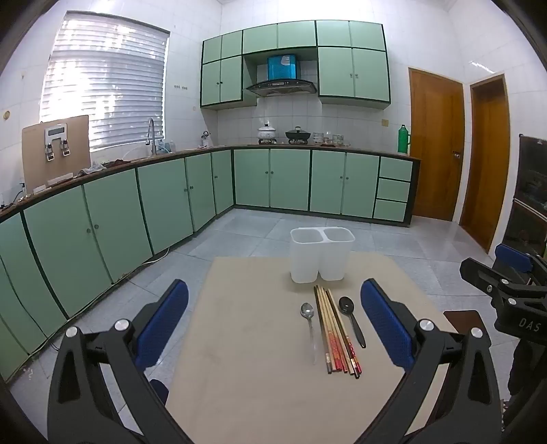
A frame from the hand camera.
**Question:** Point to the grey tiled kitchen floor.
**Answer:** (393, 239)

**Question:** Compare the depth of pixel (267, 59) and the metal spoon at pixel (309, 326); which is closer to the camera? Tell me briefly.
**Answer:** The metal spoon at pixel (309, 326).

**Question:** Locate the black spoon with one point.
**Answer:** (352, 319)

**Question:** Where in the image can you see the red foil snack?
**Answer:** This photo doesn't show any red foil snack.

